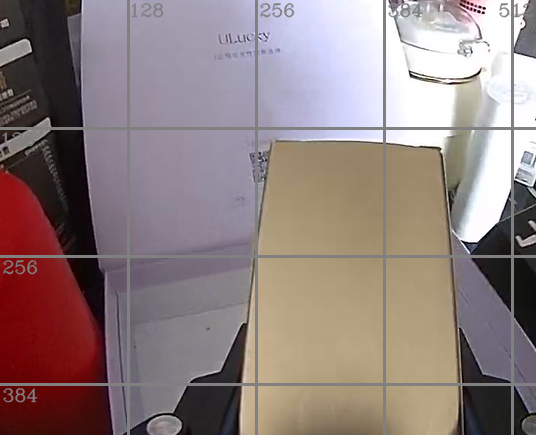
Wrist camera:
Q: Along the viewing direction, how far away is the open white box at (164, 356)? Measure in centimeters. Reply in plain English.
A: The camera sees the open white box at (164, 356) at a depth of 29.0 centimetres.
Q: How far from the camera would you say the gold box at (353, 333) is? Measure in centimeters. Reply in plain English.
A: The distance from the camera to the gold box at (353, 333) is 9.1 centimetres.
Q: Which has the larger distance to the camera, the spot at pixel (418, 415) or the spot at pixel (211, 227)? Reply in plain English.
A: Looking at the spot at pixel (418, 415) and the spot at pixel (211, 227), the one further back is the spot at pixel (211, 227).
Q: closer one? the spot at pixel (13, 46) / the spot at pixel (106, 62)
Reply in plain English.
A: Between the spot at pixel (13, 46) and the spot at pixel (106, 62), the one that comes first in depth is the spot at pixel (13, 46).
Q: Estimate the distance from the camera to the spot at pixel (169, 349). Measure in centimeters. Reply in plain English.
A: The depth of the spot at pixel (169, 349) is 29.4 centimetres.
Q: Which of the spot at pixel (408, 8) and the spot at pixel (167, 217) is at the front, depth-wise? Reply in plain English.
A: Comparing the spot at pixel (408, 8) with the spot at pixel (167, 217), the nearer to the camera is the spot at pixel (167, 217).
